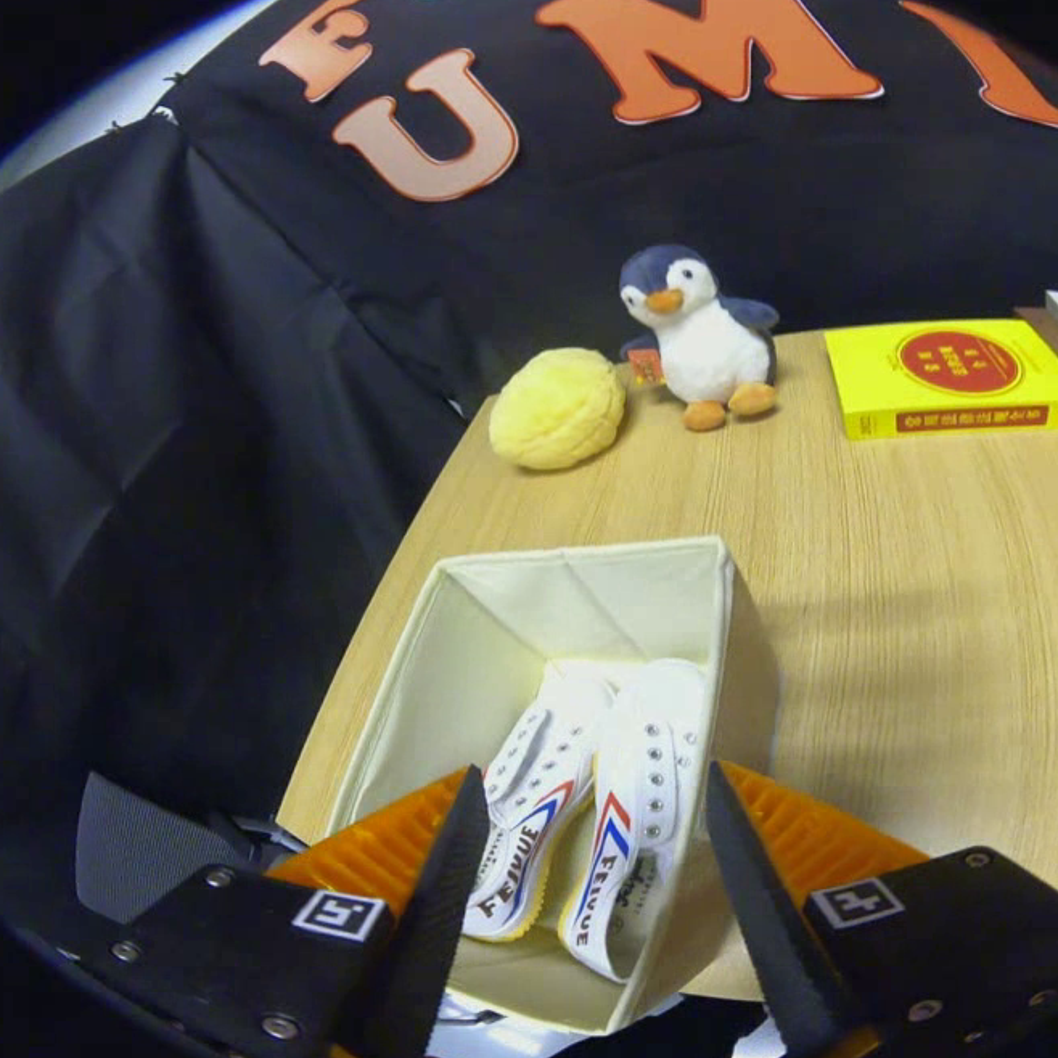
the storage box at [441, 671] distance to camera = 32.0 centimeters
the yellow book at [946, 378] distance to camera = 40.3 centimeters
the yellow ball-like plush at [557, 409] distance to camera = 54.9 centimeters
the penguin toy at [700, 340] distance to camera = 49.8 centimeters
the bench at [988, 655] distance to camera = 28.2 centimeters
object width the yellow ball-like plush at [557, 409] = 15.2 centimeters
